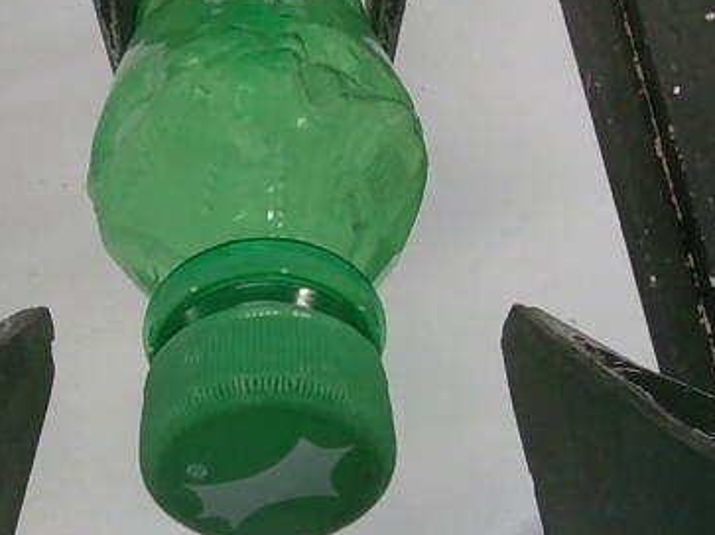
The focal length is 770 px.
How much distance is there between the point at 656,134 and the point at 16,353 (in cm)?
35.4

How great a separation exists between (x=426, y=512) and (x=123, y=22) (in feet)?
1.063

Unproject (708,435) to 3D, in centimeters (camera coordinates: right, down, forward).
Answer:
(4.0, 1.9, 9.2)

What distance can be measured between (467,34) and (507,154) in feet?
0.219

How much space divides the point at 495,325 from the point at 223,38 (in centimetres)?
30.7

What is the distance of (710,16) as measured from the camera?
384mm

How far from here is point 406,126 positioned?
0.134m

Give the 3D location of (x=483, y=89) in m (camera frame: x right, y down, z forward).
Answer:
(0.065, -0.094, 0.407)

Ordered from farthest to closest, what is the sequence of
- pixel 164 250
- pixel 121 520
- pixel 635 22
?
pixel 121 520 → pixel 635 22 → pixel 164 250

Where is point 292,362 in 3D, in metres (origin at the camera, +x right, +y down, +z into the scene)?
(-0.008, 0.012, 0.095)

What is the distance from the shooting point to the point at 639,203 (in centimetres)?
40.5

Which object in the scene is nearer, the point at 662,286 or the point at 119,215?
the point at 119,215

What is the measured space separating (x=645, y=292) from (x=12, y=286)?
36.4 cm

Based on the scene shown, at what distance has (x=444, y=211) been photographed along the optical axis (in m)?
0.415

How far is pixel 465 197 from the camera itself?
413 mm

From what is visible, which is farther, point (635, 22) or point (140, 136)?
point (635, 22)

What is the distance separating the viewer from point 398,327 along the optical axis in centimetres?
42.3

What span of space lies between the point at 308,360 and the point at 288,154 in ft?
0.121

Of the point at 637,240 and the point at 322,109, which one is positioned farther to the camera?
the point at 637,240

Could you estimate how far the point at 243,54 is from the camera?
127mm

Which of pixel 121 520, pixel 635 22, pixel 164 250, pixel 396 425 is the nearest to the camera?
pixel 164 250

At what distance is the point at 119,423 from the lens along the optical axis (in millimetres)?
456

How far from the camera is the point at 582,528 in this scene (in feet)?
0.375
